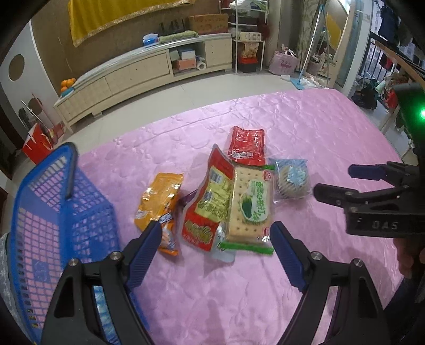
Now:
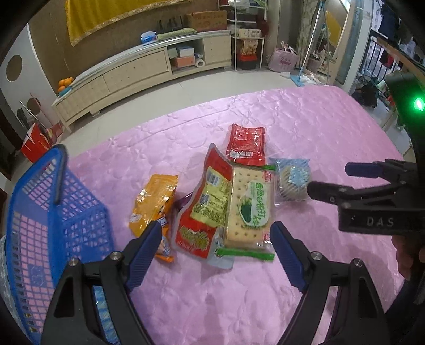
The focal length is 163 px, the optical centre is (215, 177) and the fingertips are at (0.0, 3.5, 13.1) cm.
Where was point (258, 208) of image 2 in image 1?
[258, 204]
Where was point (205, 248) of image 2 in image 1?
[208, 242]
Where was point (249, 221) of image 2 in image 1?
[250, 217]
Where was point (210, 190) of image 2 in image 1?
[213, 188]
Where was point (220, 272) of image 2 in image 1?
[223, 266]
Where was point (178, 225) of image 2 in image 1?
[183, 220]
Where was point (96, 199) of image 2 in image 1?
[103, 196]
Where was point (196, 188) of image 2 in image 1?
[200, 186]
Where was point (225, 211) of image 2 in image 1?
[227, 207]
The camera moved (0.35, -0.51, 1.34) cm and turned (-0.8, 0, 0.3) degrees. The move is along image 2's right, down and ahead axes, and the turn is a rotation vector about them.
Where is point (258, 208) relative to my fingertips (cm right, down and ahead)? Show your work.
In image 1: (258, 204)
Lens distortion: small
With the camera's turn undone = (258, 204) rotated by (0.8, 0, -0.3) degrees = (258, 201)
Parallax in y = 201 - 208 = -7 px, too small to triangulate
Depth by eye ≈ 19.3 cm
Right of the camera ≈ 5.3 cm
Down from the camera ≈ 3.7 cm
From the fingertips = (right, down, depth) - fingertips = (5.3, 3.7, 19.3) - (0.0, 3.5, 13.1) = (5.3, 0.2, 6.2) cm
Between the fingers? no
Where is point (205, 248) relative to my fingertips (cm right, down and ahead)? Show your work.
In image 1: (208, 242)
Lens distortion: small
With the camera's turn undone = (208, 242) rotated by (0.8, 0, -0.3) degrees = (208, 239)
Parallax in y = 239 - 248 = -9 px, too small to triangulate
Depth by eye ≈ 16.7 cm
Right of the camera ≈ -1.1 cm
Down from the camera ≈ 7.8 cm
From the fingertips = (right, down, depth) - fingertips = (-1.1, 7.8, 16.7) - (0.0, 3.5, 13.1) = (-1.1, 4.3, 3.6) cm
Between the fingers? no
